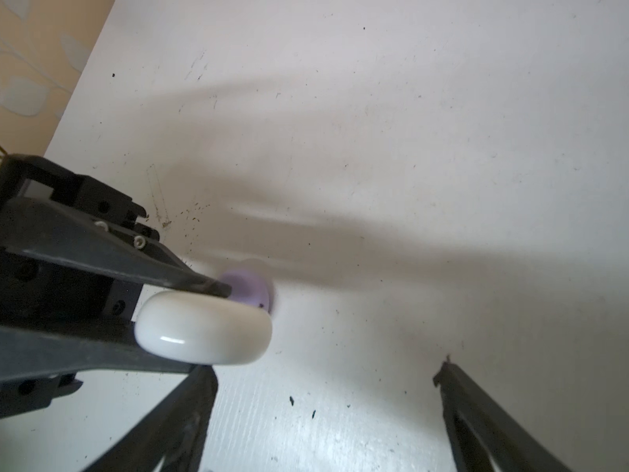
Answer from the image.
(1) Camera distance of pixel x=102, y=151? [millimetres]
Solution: 361 millimeters
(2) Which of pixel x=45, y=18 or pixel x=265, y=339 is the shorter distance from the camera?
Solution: Pixel x=265, y=339
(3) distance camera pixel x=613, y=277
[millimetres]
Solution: 120 millimeters
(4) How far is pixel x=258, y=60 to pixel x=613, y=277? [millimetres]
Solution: 317 millimeters
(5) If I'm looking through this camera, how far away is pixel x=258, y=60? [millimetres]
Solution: 275 millimeters
